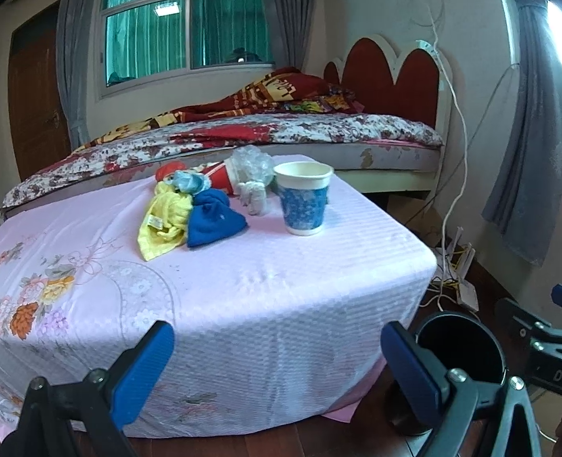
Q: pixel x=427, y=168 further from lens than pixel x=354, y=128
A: Yes.
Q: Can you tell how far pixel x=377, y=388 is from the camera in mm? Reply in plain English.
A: Roughly 508mm.
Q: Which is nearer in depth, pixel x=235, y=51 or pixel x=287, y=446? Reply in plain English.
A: Pixel x=287, y=446 is nearer.
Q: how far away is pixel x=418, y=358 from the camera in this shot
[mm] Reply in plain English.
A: That's 72mm.
